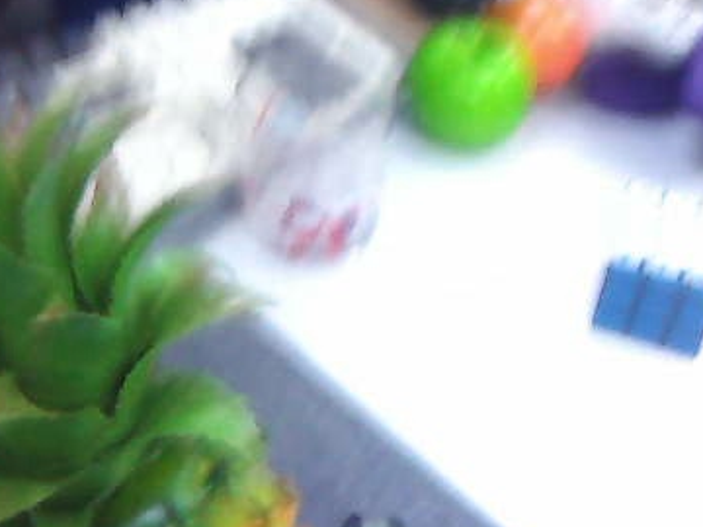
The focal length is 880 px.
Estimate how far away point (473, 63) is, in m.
0.52
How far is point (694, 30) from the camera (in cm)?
56.5
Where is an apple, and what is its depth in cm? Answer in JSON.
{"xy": [471, 71], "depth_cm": 51.8}
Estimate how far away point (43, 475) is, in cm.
18.5
